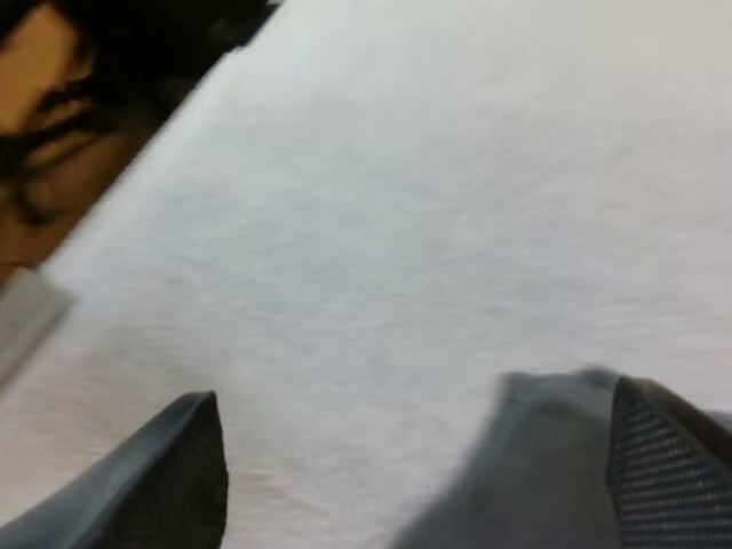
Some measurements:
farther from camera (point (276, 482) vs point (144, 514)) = point (276, 482)
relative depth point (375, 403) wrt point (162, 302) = -11.8 cm
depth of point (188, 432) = 9.5 cm
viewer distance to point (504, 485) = 36.1 cm
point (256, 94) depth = 63.1 cm
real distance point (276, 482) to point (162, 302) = 19.0 cm
